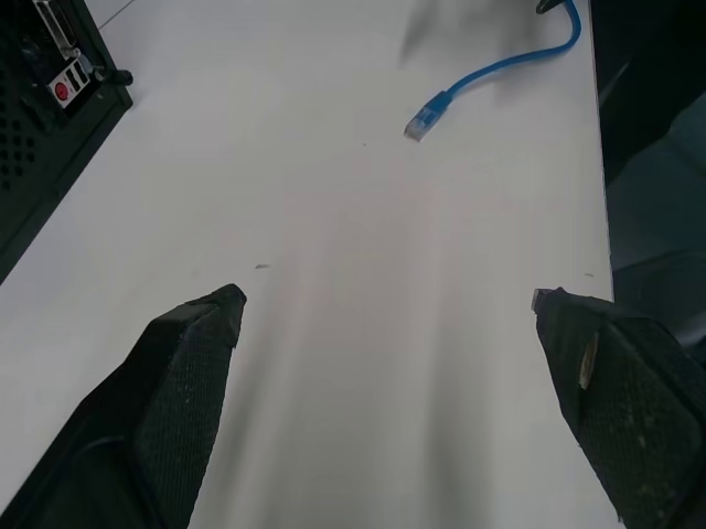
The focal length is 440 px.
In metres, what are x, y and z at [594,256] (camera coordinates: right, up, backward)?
(0.120, 0.005, -0.217)

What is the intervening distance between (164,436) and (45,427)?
14.9 cm

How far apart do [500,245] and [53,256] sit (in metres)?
0.229

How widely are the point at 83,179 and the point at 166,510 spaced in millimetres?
247

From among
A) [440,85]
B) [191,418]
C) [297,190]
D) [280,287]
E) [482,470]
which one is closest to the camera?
[191,418]

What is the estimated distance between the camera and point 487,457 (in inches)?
6.41

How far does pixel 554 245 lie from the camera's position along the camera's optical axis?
22.0 centimetres

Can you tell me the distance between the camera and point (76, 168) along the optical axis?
250mm

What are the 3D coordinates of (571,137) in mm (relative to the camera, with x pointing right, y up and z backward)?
(134, 80, -265)

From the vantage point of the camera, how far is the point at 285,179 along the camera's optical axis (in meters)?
0.246

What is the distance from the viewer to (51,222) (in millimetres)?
234

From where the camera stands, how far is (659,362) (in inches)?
2.53

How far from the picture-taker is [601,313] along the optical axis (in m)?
0.077

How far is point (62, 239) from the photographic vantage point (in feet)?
0.746

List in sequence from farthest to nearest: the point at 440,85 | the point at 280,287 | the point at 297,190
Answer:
the point at 440,85
the point at 297,190
the point at 280,287

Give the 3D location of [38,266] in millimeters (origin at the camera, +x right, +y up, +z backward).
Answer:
(-161, 0, -218)

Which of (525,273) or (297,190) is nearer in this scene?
(525,273)

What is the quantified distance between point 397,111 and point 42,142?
0.661 feet

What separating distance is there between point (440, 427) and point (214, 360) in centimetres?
11.4

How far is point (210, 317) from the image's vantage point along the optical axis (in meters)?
0.082

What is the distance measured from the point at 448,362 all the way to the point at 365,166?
123mm

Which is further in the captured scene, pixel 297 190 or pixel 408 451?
pixel 297 190

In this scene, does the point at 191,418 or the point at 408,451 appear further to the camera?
the point at 408,451
